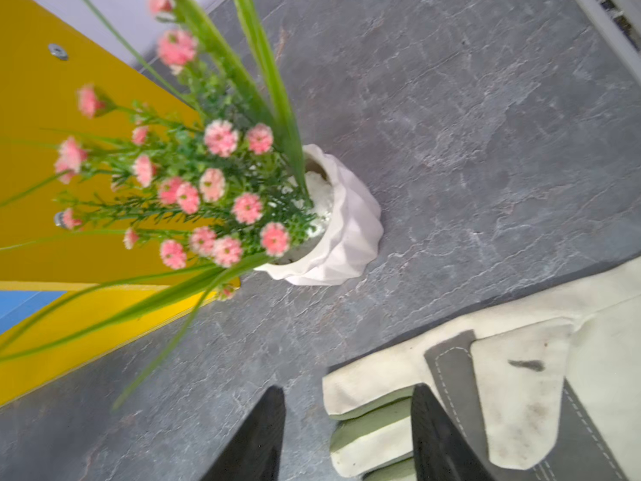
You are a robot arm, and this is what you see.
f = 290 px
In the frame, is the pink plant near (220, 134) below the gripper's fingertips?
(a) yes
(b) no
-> b
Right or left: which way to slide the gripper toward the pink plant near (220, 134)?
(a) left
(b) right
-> a
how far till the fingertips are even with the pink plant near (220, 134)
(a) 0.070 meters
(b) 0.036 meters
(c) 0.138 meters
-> b
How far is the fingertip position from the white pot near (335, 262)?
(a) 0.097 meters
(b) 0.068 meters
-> a
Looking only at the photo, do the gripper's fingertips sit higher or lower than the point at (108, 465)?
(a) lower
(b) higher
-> b
